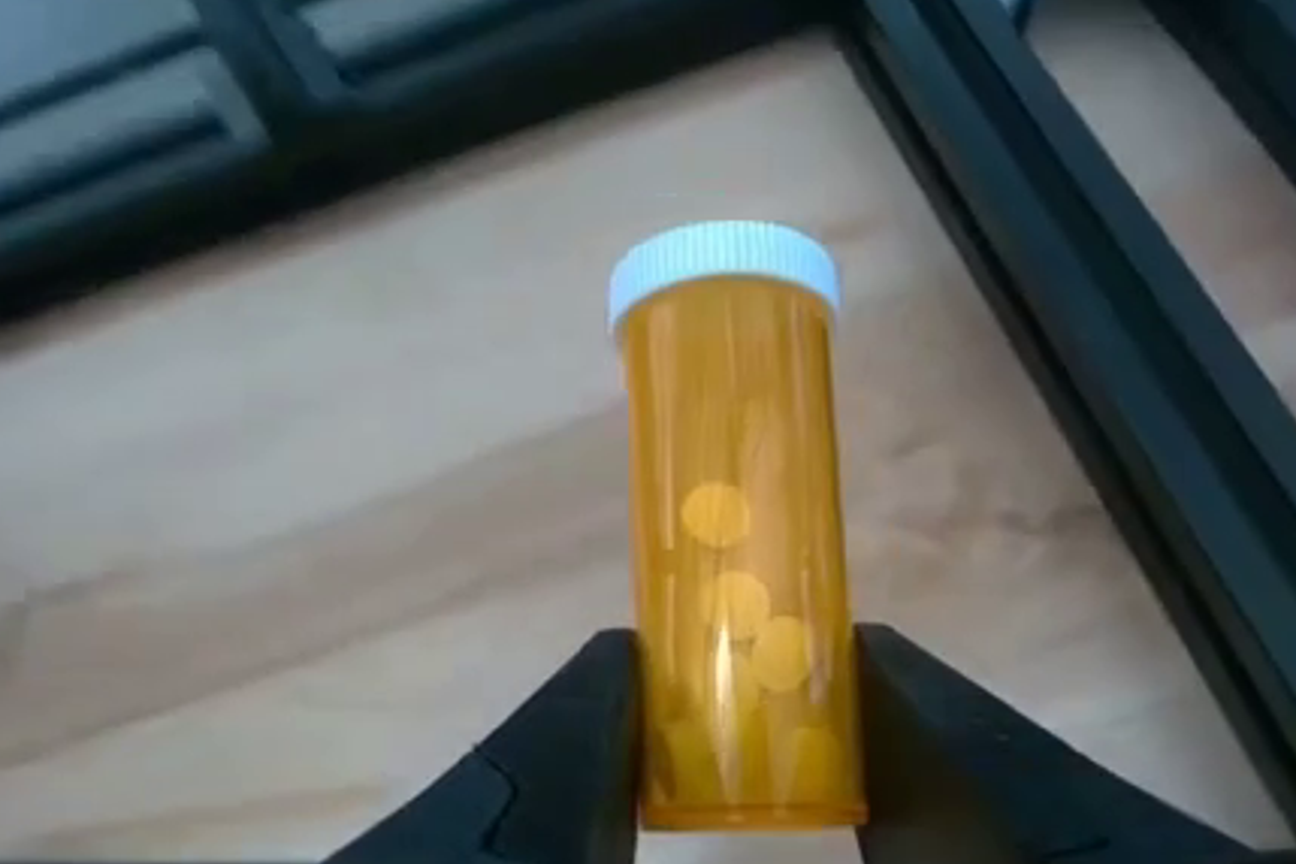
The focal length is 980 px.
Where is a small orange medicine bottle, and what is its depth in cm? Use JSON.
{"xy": [726, 297], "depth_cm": 10.6}
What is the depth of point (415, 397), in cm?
17.7
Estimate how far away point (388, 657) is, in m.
0.157
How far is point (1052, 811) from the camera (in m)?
0.066
